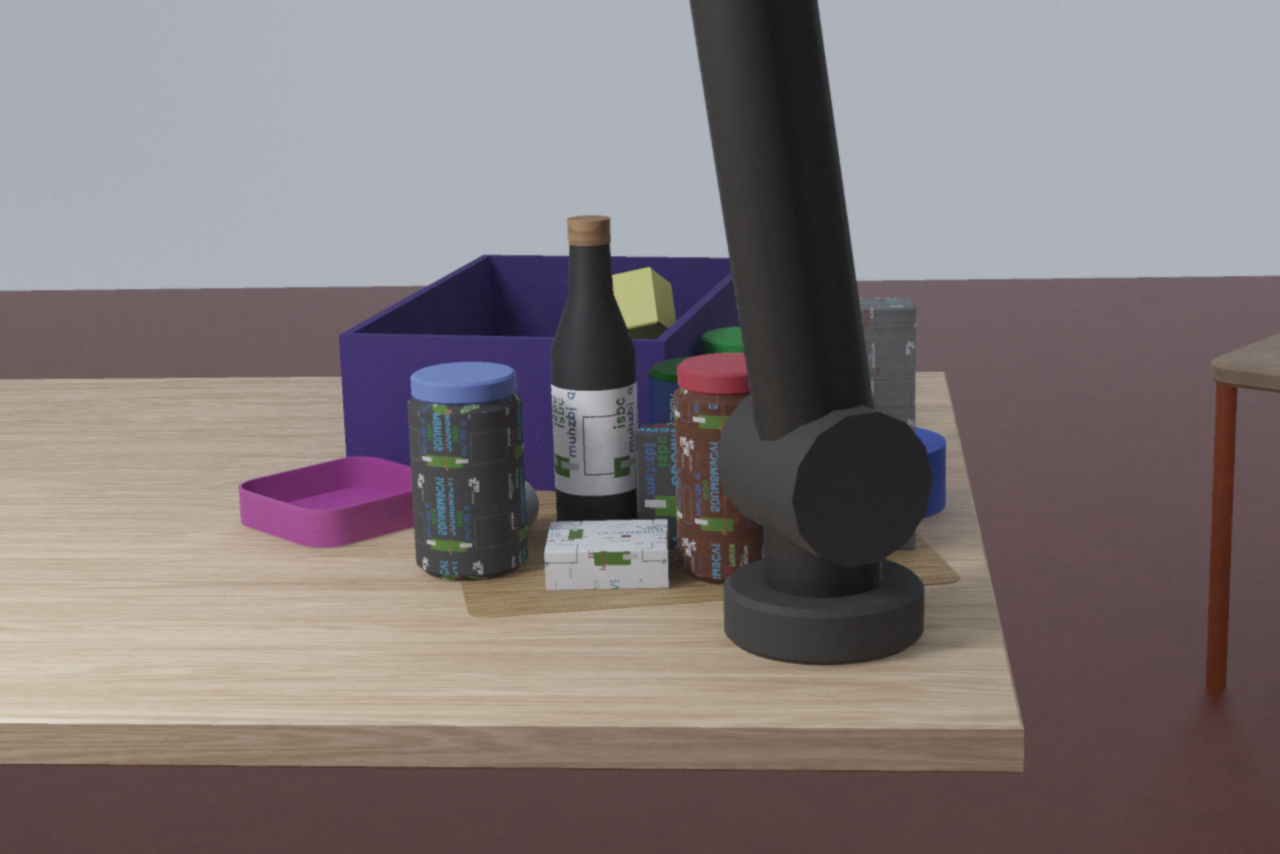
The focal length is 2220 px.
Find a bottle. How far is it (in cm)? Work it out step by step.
Location: (593, 386)
Edges: (588, 215), (598, 520)
Apparent span = √((598 − 588)² + (520 − 215)²) = 305 px
Real span ≈ 21.3 cm
Distance = focal length × real span / apparent span = 2220 × 21.3 / 305 = 155.0 cm
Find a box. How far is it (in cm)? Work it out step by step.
Location: (607, 555)
Edges: (545, 556), (668, 553)
Apparent span = √((668 − 545)² + (556 − 553)²) = 123 px
Real span ≈ 8.1 cm
Distance = focal length × real span / apparent span = 2220 × 8.1 / 123 = 146.2 cm
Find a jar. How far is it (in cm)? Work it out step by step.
Location: (467, 471)
Edges: (463, 362), (471, 580)
Apparent span = √((471 − 463)² + (580 − 362)²) = 218 px
Real span ≈ 14.8 cm
Distance = focal length × real span / apparent span = 2220 × 14.8 / 218 = 150.7 cm
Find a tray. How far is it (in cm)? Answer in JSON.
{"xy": [328, 494], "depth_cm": 171.5}
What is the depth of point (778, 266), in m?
1.283
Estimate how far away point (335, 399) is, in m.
2.053
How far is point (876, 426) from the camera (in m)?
1.305
